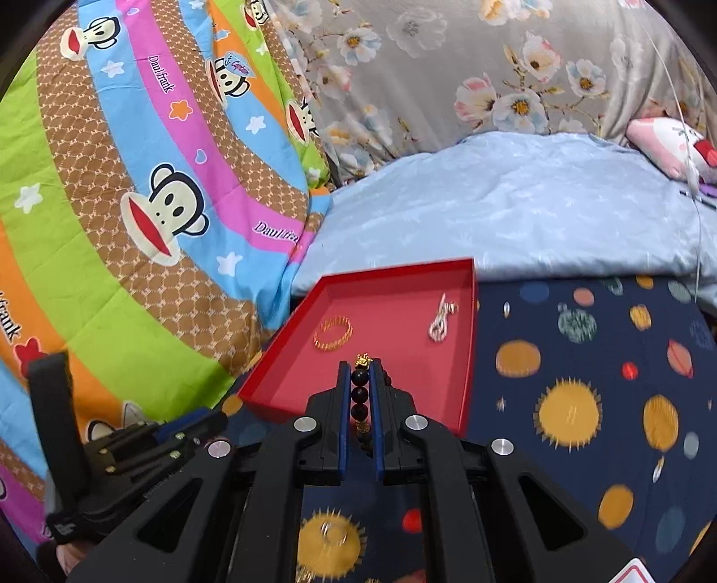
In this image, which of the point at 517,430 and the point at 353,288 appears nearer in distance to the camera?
the point at 517,430

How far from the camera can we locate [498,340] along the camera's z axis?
0.28 metres

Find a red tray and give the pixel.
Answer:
(309, 386)

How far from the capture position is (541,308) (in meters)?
0.29

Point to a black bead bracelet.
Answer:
(360, 397)

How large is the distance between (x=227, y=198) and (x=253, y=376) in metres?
0.46

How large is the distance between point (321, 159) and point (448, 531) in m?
1.05

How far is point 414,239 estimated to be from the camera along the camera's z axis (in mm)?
470

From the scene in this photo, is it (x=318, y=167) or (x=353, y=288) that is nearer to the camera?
(x=353, y=288)

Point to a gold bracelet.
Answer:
(333, 333)

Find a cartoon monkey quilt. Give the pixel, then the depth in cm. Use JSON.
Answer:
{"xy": [135, 202], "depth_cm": 37.9}

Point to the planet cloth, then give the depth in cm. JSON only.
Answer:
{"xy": [583, 359], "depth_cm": 21.0}

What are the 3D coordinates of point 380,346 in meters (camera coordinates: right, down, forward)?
(0.025, 0.055, 0.342)

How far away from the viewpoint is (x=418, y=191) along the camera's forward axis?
2.245 feet

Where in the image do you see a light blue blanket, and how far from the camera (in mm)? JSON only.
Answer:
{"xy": [516, 211], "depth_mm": 429}

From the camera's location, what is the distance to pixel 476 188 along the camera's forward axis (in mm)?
585

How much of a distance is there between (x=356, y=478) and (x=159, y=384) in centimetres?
29.4

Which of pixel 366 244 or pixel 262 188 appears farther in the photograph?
pixel 262 188

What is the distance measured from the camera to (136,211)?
38.0 cm

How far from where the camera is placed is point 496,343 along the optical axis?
10.91 inches

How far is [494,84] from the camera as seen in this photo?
26.23 inches

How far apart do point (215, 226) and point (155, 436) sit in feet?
1.57

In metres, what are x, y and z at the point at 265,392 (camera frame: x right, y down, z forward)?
(-0.118, 0.113, 0.320)
